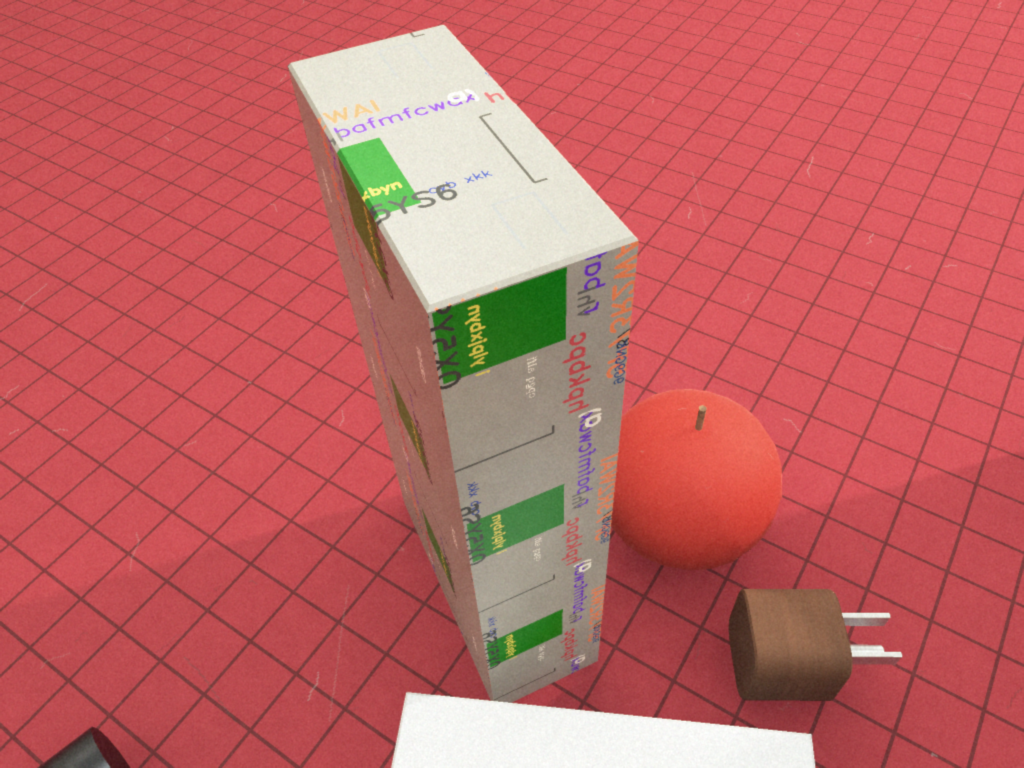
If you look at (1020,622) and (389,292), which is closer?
(389,292)

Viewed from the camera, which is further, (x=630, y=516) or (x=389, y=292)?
(x=630, y=516)

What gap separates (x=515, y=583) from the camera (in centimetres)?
20.5

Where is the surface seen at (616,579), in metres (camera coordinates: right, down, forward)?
(0.038, 0.071, 0.293)

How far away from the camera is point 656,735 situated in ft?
0.742

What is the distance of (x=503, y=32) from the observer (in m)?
0.573

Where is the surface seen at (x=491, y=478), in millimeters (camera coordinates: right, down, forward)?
(-4, 20, 166)

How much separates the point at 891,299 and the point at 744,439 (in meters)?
0.168

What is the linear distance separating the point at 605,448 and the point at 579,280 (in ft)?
0.175

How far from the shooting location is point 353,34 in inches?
22.89

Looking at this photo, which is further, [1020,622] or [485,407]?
[1020,622]

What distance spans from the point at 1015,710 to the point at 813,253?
226mm

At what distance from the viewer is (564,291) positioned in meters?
0.136

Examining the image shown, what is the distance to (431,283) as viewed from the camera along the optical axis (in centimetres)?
12.9

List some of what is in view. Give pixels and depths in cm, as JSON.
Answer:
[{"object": "box", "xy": [481, 338], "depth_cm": 13.5}]

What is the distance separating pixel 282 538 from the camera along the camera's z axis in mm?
310

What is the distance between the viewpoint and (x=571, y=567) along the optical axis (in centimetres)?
21.3

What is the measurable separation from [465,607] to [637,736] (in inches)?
2.37
